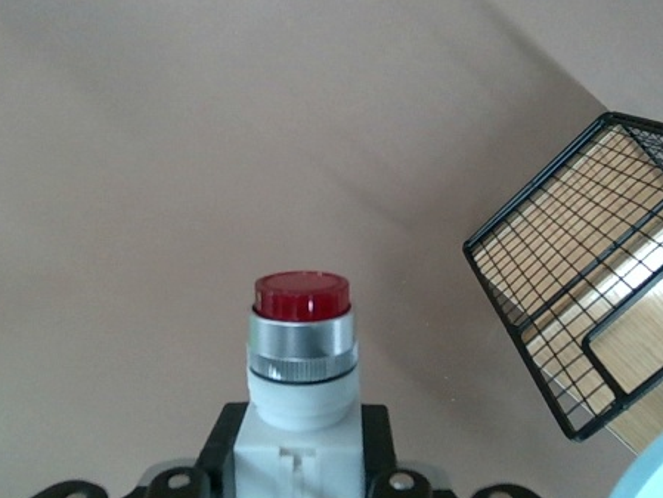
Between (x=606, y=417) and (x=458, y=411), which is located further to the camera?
(x=458, y=411)

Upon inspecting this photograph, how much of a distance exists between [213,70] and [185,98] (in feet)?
0.104

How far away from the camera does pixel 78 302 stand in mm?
513

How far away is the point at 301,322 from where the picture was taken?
0.440ft

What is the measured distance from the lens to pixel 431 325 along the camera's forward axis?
0.506 meters

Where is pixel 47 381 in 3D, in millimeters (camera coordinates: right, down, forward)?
(-267, 125, 542)

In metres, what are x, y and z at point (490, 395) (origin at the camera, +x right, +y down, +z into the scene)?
(0.147, 0.135, 0.526)

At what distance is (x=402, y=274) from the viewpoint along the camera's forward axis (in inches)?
19.32

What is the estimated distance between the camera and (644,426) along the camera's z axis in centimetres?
34.8

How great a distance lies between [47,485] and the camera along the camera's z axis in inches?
22.90

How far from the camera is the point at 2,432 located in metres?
0.563

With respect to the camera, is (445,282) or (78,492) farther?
(445,282)

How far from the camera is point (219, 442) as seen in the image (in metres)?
0.138

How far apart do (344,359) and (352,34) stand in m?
0.345

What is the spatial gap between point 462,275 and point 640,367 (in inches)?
7.14

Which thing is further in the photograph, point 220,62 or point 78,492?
point 220,62

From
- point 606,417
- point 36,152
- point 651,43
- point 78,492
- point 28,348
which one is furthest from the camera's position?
point 28,348

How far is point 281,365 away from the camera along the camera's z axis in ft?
0.448

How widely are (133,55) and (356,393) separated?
38.2cm

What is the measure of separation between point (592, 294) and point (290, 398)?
0.766 ft

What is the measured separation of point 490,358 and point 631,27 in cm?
29.2

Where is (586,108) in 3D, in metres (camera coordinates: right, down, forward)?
(0.199, -0.109, 0.439)

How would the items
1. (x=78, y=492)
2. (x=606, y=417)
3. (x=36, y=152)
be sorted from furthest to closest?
(x=36, y=152)
(x=606, y=417)
(x=78, y=492)
